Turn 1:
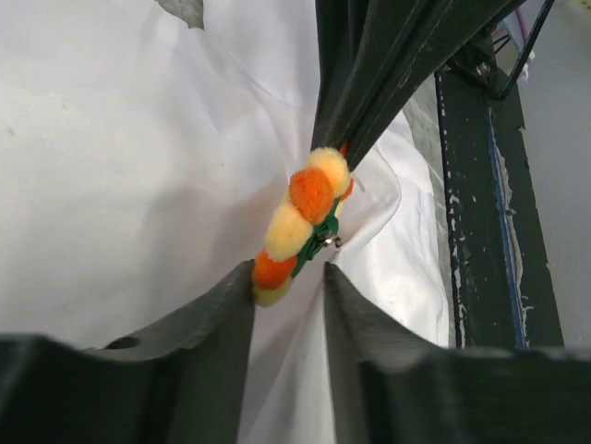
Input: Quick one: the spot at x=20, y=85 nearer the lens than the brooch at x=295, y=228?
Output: No
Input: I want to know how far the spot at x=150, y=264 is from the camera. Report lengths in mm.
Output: 167mm
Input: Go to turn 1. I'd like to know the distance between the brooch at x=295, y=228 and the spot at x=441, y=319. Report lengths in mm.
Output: 151mm
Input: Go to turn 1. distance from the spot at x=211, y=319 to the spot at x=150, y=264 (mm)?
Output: 89mm
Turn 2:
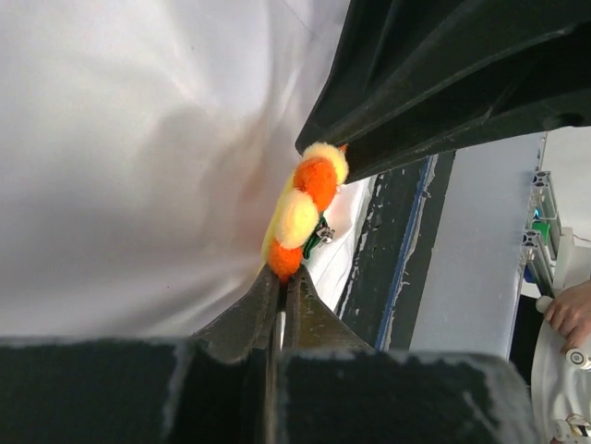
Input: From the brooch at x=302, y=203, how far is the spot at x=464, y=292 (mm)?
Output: 398mm
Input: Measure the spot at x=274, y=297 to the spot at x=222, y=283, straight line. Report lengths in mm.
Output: 82mm
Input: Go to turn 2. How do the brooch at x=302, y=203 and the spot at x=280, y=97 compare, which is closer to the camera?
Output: The brooch at x=302, y=203
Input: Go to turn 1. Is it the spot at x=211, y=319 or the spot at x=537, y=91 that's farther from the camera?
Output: The spot at x=537, y=91
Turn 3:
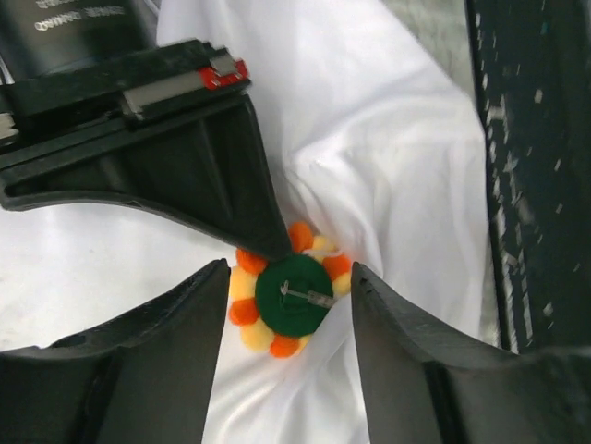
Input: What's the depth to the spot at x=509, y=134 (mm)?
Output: 220mm
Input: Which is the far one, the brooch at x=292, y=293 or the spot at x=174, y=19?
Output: The spot at x=174, y=19
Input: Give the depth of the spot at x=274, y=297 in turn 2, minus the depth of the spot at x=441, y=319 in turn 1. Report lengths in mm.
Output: -125mm
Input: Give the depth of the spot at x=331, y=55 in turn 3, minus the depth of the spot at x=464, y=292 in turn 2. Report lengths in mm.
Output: -218mm
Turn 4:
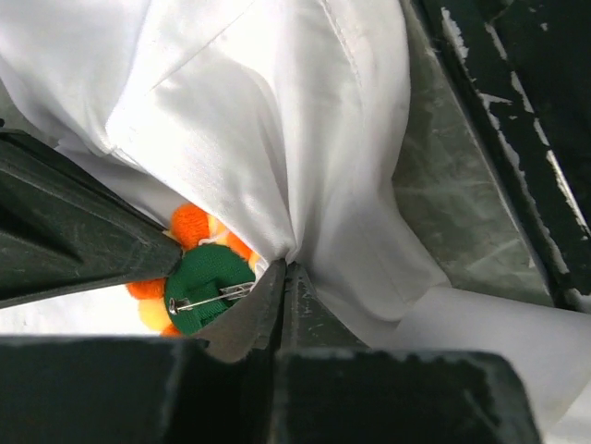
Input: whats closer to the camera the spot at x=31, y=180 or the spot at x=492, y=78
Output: The spot at x=492, y=78
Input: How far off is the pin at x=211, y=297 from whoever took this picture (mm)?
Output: 149mm
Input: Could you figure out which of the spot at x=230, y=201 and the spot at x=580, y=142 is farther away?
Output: The spot at x=230, y=201
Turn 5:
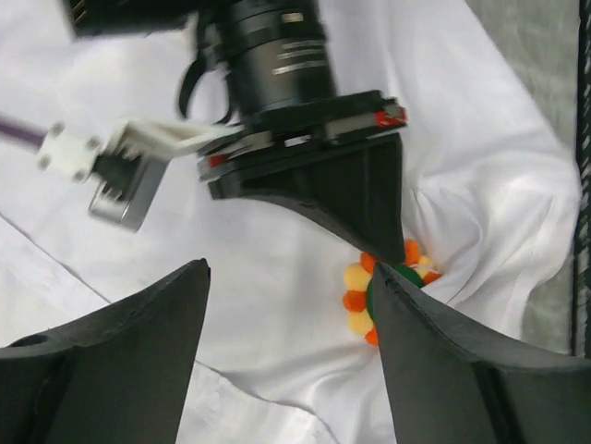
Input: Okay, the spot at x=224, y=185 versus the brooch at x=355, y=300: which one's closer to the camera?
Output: The spot at x=224, y=185
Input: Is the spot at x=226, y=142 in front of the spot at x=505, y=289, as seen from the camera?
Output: Yes
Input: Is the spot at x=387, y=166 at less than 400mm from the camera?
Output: Yes
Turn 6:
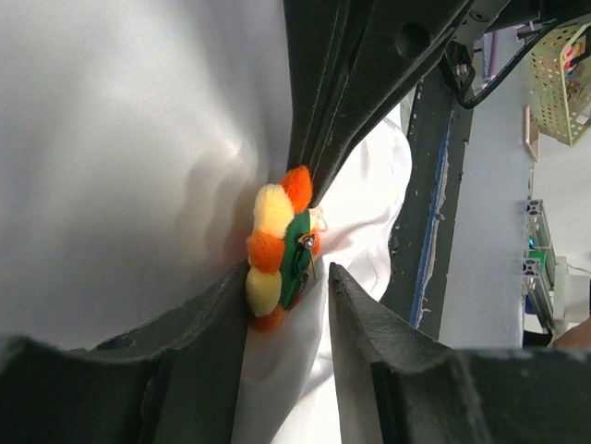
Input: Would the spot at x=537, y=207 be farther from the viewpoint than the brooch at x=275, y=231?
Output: Yes
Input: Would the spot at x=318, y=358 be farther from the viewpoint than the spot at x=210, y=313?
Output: Yes
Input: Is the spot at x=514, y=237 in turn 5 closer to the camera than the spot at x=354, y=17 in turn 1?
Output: No
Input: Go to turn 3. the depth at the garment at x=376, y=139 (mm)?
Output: 215mm
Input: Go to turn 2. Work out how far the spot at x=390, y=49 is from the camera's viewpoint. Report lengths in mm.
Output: 117mm
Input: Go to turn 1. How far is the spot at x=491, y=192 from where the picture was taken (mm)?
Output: 327mm
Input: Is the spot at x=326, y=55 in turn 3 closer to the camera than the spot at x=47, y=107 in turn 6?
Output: No
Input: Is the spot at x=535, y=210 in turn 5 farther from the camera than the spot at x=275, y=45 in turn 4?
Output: Yes
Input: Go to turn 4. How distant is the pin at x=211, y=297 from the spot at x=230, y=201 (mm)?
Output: 39mm
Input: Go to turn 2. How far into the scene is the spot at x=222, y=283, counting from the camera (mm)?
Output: 181mm
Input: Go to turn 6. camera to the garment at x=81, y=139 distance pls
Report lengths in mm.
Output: 113mm
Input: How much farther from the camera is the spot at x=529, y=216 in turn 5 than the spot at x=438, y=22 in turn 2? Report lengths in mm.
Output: 165mm
